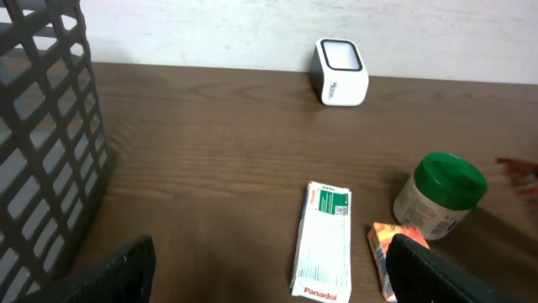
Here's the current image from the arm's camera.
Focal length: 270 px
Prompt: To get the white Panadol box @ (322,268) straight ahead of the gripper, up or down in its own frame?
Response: Shift down.

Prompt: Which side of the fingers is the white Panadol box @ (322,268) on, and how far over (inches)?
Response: About 1.9 inches to the right, I think.

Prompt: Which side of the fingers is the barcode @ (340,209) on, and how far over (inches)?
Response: About 3.2 inches to the right, I think.

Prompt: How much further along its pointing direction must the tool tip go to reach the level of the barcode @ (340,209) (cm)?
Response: 18.0 centimeters more.

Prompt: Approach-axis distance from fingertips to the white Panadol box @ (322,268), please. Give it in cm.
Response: Something like 11.1 centimeters.

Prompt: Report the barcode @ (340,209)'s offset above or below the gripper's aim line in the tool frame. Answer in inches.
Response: It's 4.9 inches down in the gripper's frame.

